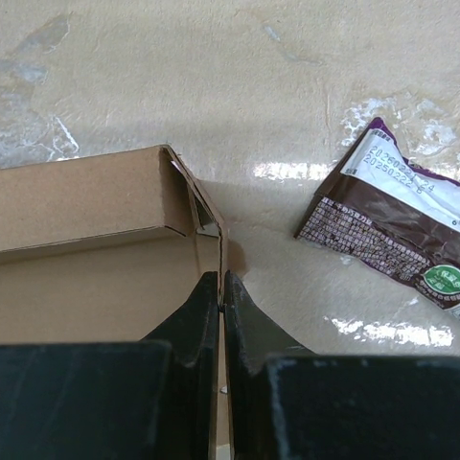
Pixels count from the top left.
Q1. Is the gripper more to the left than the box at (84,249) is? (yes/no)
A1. no

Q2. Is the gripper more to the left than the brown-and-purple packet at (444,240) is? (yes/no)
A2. yes

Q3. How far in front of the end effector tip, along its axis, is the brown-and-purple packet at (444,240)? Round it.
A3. 1 centimetre

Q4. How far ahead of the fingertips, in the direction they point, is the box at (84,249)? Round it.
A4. 4 centimetres

